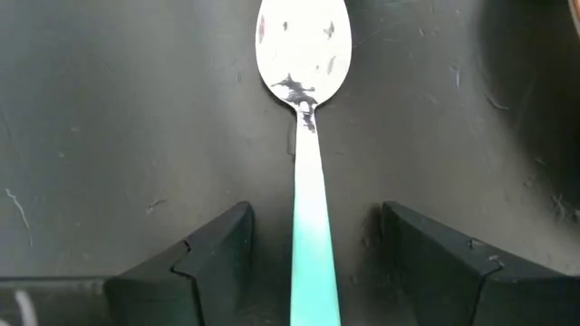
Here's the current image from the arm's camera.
Is the gripper's aim off the shiny metal spoon by no more than 2in? No.
